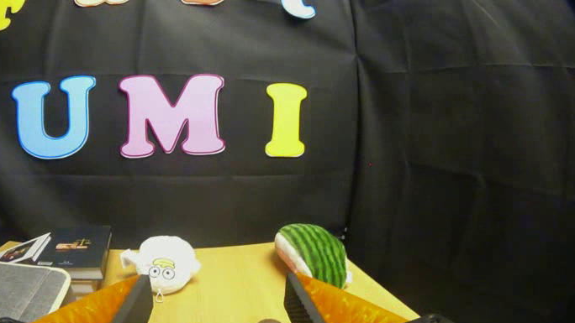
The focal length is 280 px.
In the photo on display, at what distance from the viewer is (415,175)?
0.908m

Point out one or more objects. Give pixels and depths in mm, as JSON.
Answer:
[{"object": "black cloth wall", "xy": [150, 188], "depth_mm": 823}, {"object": "wooden table", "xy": [229, 301], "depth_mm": 516}]

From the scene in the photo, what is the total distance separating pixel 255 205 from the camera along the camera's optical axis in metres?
0.991

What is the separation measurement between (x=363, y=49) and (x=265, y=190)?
0.785 meters

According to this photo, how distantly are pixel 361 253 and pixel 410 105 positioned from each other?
71.6 centimetres

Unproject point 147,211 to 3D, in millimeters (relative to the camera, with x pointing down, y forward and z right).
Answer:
(198, 826, -463)

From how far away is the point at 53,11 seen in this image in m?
0.561

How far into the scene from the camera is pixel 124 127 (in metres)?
0.764

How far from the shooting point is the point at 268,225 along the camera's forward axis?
3.357ft

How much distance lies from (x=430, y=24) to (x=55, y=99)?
4.318 feet

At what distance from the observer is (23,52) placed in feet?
1.779

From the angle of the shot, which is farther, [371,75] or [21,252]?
[371,75]

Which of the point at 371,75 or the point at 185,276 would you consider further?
the point at 371,75

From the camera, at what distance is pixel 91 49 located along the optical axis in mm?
667

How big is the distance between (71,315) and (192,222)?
881 mm

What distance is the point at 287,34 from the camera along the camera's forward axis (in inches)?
37.63

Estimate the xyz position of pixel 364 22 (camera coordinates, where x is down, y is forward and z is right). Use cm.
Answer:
(-67.7, 102.1, 36.9)

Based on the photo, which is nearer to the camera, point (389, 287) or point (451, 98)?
point (451, 98)
